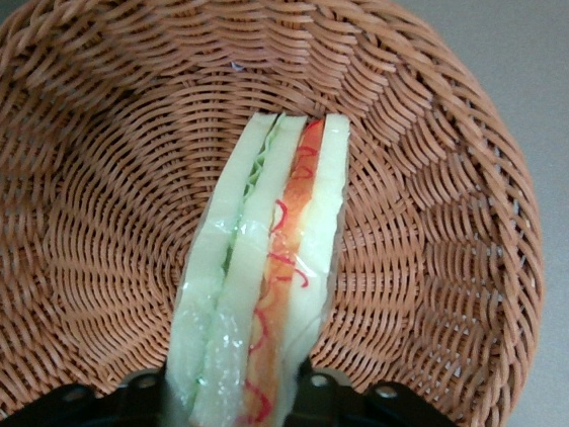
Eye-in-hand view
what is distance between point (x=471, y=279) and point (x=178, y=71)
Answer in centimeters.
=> 17.6 cm
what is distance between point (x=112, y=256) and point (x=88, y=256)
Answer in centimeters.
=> 1.6 cm
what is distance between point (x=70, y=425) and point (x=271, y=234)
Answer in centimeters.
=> 8.1 cm
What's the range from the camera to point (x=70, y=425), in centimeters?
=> 10.0 cm
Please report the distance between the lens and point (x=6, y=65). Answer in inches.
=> 6.6 in
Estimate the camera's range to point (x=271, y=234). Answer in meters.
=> 0.138 m
